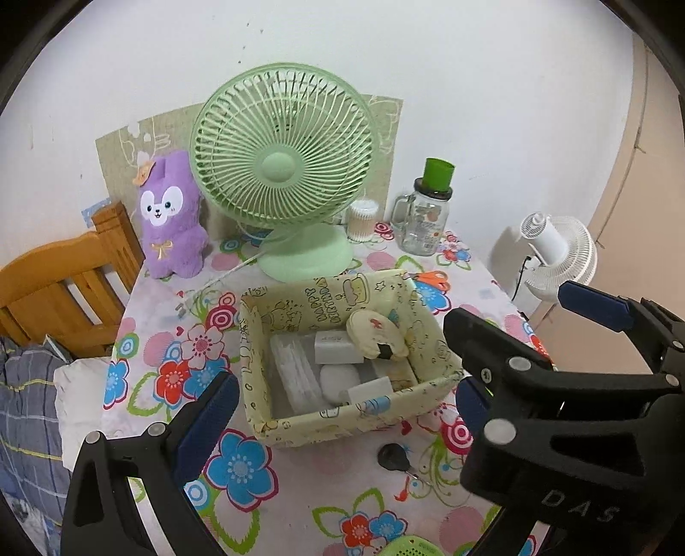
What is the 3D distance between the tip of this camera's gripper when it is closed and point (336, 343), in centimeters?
16.3

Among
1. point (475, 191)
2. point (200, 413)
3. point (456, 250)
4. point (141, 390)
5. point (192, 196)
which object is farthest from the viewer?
point (475, 191)

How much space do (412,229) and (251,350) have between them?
359 mm

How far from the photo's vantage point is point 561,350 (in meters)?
1.048

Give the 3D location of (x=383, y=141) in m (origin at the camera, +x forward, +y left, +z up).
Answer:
(0.452, -0.076, 0.314)

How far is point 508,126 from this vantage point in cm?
46.1

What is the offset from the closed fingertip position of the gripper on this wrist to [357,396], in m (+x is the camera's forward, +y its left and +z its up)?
(0.111, -0.011, -0.058)

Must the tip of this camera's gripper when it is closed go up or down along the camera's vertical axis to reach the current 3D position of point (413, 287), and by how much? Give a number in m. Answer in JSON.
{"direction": "up", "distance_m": 0.048}

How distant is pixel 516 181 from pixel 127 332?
0.985 m

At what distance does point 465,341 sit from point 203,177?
312 millimetres

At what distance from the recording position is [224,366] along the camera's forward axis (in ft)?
1.016

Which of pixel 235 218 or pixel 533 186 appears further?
pixel 533 186

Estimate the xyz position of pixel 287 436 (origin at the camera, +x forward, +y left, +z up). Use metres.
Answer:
(0.197, 0.049, -0.115)

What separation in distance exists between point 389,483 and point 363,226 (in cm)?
42.8

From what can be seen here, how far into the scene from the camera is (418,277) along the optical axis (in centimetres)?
45.8

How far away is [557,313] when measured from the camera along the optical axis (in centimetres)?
105.9

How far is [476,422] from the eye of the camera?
8.0cm

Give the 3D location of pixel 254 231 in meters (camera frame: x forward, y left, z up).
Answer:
(0.503, 0.186, 0.139)

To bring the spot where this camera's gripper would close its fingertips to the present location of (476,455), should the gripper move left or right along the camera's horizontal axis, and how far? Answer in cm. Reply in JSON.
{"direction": "right", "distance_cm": 2.9}

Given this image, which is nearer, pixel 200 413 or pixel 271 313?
pixel 200 413

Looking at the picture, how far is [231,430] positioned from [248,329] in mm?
126

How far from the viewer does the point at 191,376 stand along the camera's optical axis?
295 millimetres

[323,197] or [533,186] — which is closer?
[323,197]

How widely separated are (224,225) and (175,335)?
0.835 ft

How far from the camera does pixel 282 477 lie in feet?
0.741

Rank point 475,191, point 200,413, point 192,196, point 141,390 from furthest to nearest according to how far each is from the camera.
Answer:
point 475,191, point 192,196, point 141,390, point 200,413

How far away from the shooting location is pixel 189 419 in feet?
0.237
